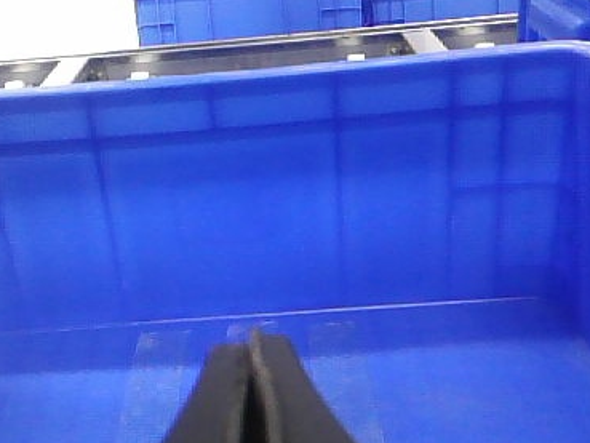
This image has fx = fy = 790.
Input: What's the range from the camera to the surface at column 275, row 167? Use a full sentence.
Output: The surface at column 275, row 167 has a depth from the camera of 45.6 centimetres.
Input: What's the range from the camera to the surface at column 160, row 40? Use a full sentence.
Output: The surface at column 160, row 40 has a depth from the camera of 146.2 centimetres.
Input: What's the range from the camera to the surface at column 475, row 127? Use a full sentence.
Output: The surface at column 475, row 127 has a depth from the camera of 45.4 centimetres.
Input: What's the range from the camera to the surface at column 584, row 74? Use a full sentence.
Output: The surface at column 584, row 74 has a depth from the camera of 43.0 centimetres.
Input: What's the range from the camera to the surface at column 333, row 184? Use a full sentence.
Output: The surface at column 333, row 184 has a depth from the camera of 46.3 centimetres.
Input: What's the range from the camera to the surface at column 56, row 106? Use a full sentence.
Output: The surface at column 56, row 106 has a depth from the camera of 43.2 centimetres.
